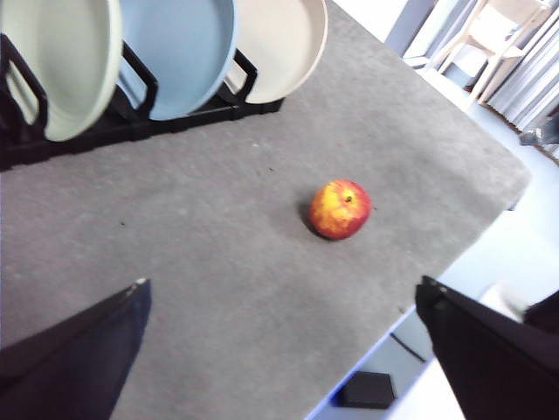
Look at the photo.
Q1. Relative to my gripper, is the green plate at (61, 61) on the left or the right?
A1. left

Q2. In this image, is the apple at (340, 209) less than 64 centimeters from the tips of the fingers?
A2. yes

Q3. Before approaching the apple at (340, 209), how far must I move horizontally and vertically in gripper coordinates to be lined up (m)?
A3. 0.064 to the right, then 0.090 down

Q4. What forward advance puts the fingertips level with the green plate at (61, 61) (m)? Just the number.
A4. 0.333

